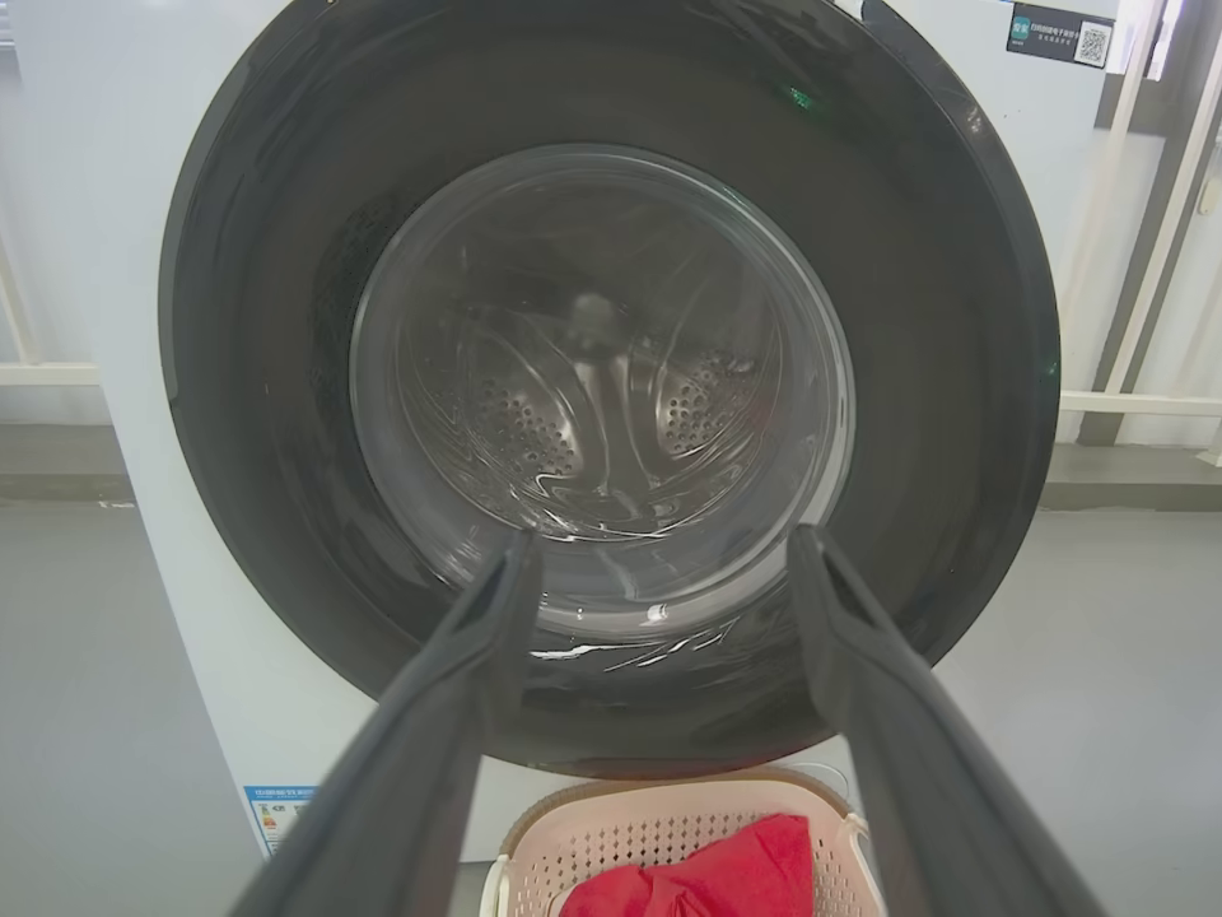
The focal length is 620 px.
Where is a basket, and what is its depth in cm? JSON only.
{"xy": [598, 825], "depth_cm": 50.7}
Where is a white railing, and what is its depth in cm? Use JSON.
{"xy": [1181, 399], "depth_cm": 146.4}
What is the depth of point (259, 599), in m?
0.431
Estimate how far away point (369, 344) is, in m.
0.378
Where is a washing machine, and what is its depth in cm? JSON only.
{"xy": [570, 269], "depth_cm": 38.5}
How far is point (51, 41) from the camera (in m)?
0.300
